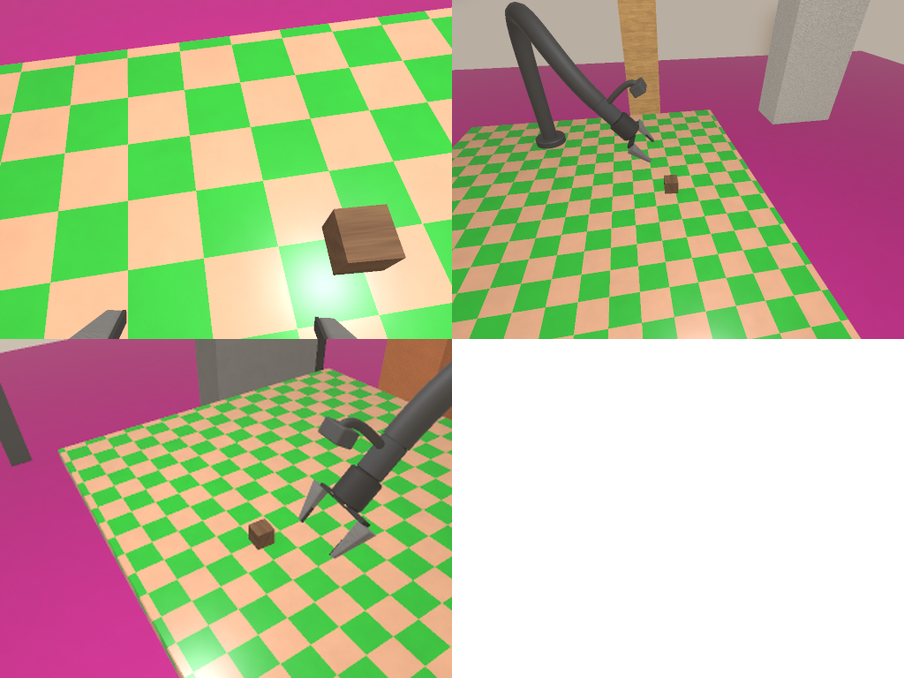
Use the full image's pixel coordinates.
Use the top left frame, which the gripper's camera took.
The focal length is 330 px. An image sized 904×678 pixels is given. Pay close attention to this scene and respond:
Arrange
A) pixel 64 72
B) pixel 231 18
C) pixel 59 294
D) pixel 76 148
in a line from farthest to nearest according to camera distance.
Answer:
pixel 231 18, pixel 64 72, pixel 76 148, pixel 59 294

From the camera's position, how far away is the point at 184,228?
23.5cm

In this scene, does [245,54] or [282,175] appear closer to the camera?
[282,175]

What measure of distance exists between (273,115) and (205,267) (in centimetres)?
14.0

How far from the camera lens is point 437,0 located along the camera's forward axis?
1.632m

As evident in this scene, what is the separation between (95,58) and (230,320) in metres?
0.272

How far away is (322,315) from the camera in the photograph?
8.04 inches

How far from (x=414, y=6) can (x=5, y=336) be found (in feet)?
6.545

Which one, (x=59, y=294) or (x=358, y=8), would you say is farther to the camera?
(x=358, y=8)

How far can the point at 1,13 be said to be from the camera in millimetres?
1696

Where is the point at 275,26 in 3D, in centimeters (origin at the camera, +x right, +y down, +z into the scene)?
(24.1, -69.2, 157.7)

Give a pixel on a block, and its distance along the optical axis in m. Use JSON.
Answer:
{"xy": [362, 239], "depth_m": 0.193}

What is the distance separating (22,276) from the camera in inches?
8.75

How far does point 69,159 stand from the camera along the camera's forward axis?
0.876ft

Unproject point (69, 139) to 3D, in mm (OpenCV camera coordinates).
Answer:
(-133, -25, 277)

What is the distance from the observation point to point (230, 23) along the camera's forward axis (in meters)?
1.598

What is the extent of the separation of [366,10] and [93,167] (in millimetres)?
1755

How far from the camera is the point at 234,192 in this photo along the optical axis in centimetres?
24.8
